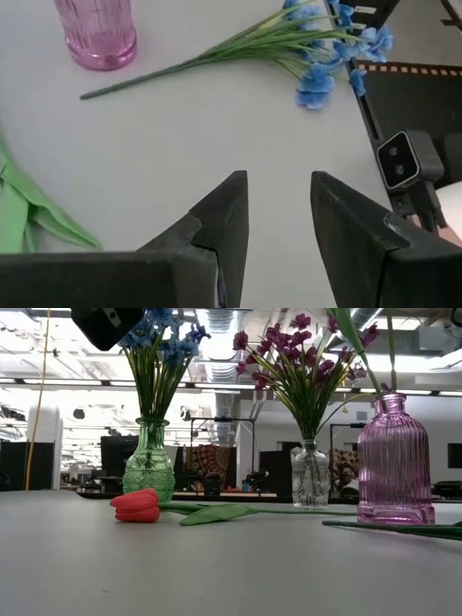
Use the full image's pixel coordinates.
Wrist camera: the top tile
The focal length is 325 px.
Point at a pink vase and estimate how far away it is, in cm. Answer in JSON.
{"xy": [92, 8], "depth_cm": 26.4}
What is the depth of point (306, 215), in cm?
27.9
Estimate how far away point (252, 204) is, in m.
0.275
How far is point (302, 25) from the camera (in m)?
0.383
